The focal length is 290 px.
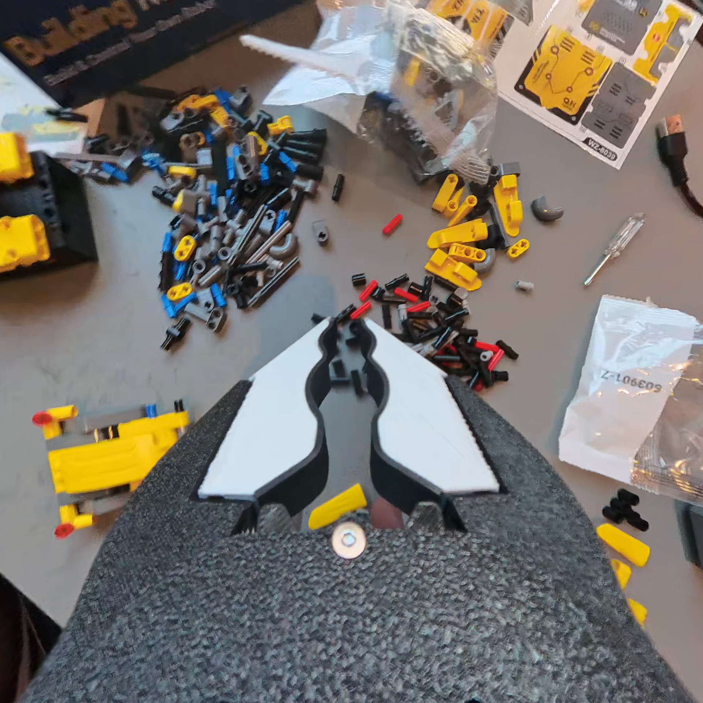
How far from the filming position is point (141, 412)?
0.18 m

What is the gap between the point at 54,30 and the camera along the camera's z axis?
152 millimetres

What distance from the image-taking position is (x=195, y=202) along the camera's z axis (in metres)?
0.18

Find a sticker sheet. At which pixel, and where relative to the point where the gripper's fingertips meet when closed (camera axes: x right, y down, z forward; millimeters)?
(570, 76), offset (153, -178, 53)

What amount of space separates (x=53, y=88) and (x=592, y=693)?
12.44 inches

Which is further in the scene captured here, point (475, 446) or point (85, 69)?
point (85, 69)

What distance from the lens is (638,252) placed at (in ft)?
0.67

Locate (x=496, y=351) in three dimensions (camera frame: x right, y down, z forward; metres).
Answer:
(0.096, 0.000, 0.196)

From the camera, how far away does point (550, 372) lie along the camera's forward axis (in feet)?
0.66

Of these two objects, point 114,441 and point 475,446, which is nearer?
point 475,446

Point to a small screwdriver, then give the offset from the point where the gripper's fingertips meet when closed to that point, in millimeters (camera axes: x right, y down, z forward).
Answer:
[612,247], offset (177, -56, 47)

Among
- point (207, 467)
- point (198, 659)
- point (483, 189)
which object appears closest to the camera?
point (198, 659)

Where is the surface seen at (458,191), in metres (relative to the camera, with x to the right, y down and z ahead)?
(0.072, -0.107, 0.197)

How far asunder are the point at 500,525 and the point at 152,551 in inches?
2.57

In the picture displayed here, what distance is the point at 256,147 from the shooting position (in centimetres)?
18.6

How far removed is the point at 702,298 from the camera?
8.10 inches

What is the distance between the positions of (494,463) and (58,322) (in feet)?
0.84

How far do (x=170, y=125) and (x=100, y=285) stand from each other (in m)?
0.11

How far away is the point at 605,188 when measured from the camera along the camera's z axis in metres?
0.20

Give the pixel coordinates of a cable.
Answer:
(673, 144)
